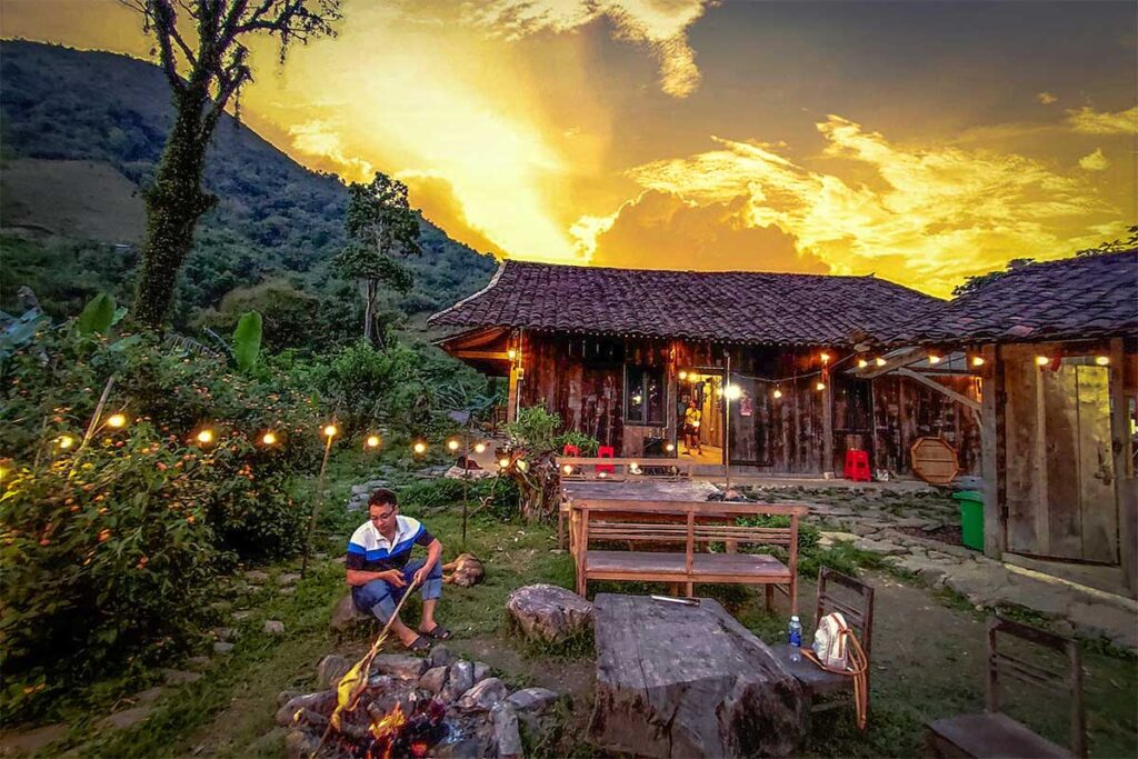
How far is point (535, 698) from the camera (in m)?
3.279
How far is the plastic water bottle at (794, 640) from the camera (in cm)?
345.3
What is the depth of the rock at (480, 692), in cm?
331.1
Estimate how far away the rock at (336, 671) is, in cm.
353.3
